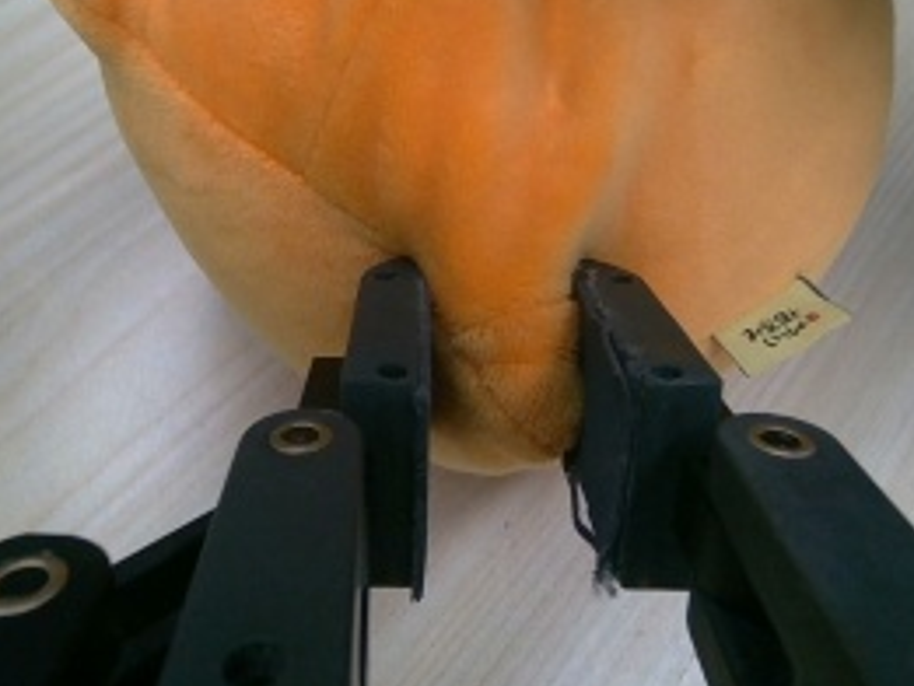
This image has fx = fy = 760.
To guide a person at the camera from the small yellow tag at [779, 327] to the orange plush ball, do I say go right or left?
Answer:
left
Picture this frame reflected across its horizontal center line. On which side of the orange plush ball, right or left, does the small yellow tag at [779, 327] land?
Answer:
right
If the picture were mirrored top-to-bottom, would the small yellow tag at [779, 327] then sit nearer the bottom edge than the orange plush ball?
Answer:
no
